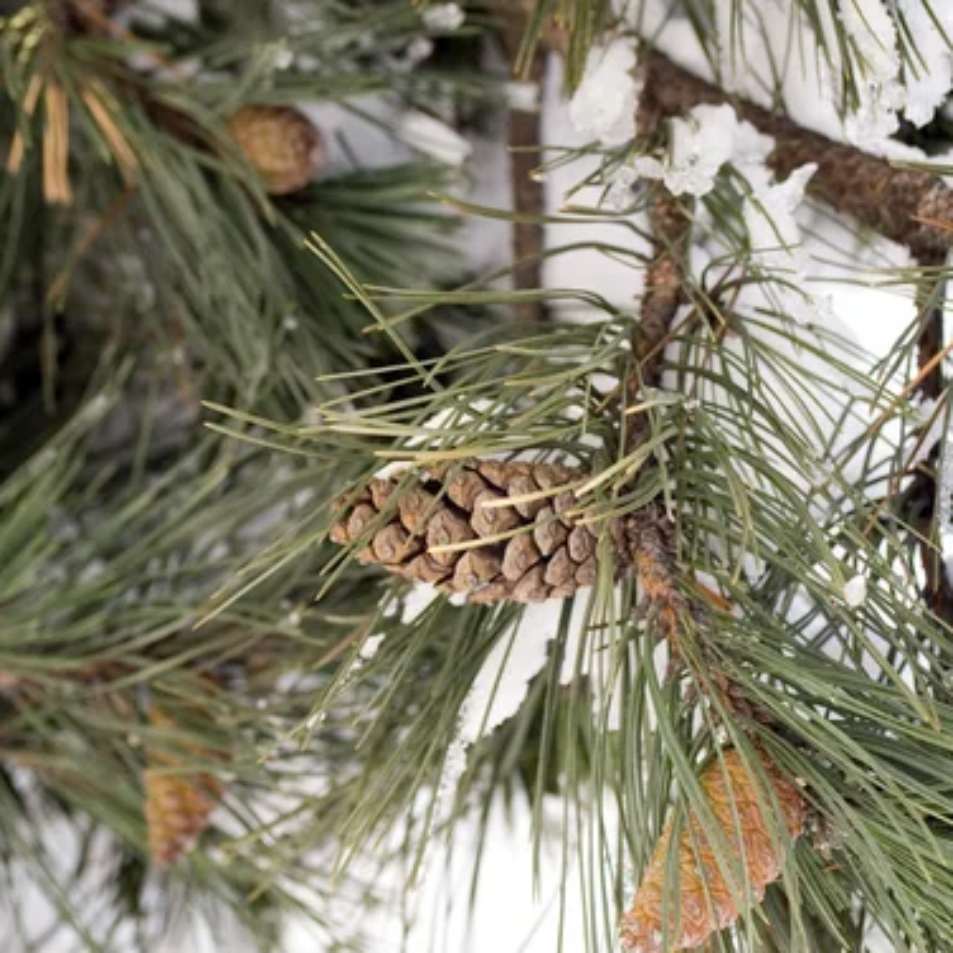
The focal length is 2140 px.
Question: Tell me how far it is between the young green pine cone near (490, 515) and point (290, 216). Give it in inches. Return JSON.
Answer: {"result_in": 8.2}

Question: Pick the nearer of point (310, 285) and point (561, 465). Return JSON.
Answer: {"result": "point (561, 465)"}

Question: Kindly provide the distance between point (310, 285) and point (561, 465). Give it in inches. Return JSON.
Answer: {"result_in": 7.1}

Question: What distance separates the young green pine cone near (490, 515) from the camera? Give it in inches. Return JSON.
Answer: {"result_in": 18.4}

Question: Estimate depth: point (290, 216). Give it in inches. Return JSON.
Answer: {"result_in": 25.6}

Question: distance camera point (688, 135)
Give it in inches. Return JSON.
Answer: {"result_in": 20.7}

